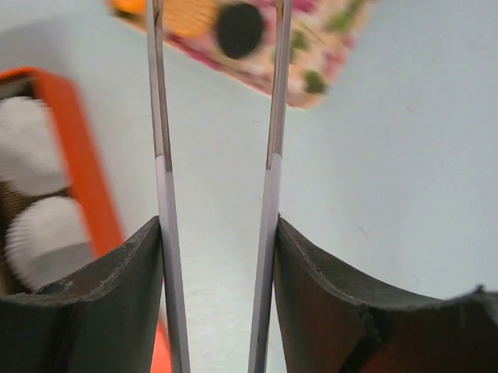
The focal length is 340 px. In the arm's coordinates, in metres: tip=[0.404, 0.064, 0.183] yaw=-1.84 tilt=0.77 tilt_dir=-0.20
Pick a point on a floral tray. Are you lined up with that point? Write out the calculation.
Floral tray: at (327, 21)
Going straight down, the gripper lands at: (232, 182)
Gap right in the image ≈ 0.084 m
Gap up in the image ≈ 0.143 m
Image right, in the arm's axes = (cos(yaw), sin(yaw)) = (cos(-1.84), sin(-1.84)) = (-0.266, -0.964)
Image up, in the arm's axes = (-sin(yaw), cos(yaw)) = (0.964, -0.266)
Move = gap right × image right + gap up × image up = 0.084 × (-0.266, -0.964) + 0.143 × (0.964, -0.266) = (0.116, -0.119) m
Target = tip + move = (0.404, 0.064) + (0.116, -0.119) = (0.520, -0.055) m
Distance to move = √(0.116² + (-0.119)²) = 0.166 m
Lined up (within 0.02 m)? 0.166 ≥ 0.02, so no
